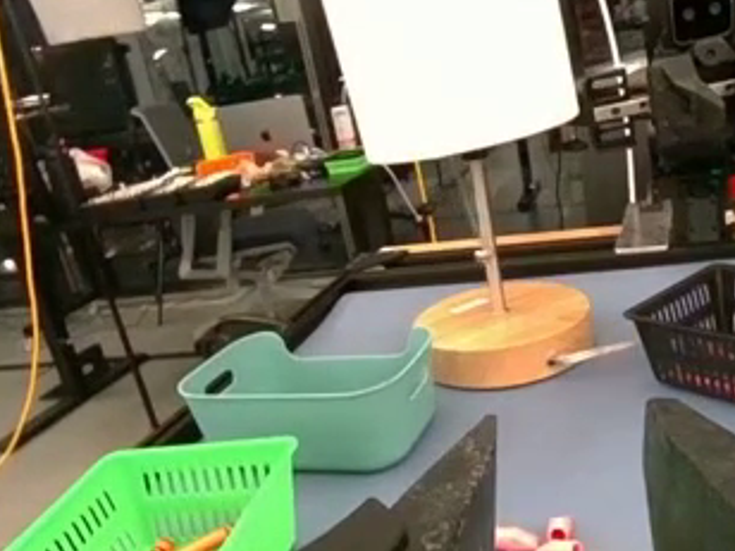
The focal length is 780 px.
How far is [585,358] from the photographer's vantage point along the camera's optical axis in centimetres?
54.7

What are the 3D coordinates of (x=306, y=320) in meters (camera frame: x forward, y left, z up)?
(0.733, 0.053, -0.042)

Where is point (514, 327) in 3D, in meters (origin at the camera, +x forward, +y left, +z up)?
(0.562, -0.109, -0.039)

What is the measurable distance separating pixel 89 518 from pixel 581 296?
14.63 inches

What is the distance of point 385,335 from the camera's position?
0.682m

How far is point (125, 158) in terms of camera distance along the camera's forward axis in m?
2.931

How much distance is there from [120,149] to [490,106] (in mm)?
2634

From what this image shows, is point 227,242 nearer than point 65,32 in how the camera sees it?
No

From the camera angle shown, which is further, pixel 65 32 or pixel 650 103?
pixel 65 32

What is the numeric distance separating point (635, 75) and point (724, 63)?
0.061m

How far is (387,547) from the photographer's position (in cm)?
6.4

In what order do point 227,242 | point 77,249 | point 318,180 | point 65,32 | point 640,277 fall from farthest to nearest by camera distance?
1. point 77,249
2. point 227,242
3. point 65,32
4. point 318,180
5. point 640,277

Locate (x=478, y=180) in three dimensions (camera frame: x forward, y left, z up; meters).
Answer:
(0.564, -0.083, 0.070)

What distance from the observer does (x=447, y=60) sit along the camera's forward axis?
0.493 meters

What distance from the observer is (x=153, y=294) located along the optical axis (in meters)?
3.874

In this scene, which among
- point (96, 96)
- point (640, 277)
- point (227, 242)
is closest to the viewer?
point (640, 277)

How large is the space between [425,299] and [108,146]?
2410 millimetres

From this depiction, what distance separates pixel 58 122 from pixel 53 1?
1.263 feet

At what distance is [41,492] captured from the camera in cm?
234.3

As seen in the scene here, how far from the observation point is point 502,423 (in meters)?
0.490

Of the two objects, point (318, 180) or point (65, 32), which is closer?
point (318, 180)

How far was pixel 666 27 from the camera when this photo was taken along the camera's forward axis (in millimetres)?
536

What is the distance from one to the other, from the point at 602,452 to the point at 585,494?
0.044 meters
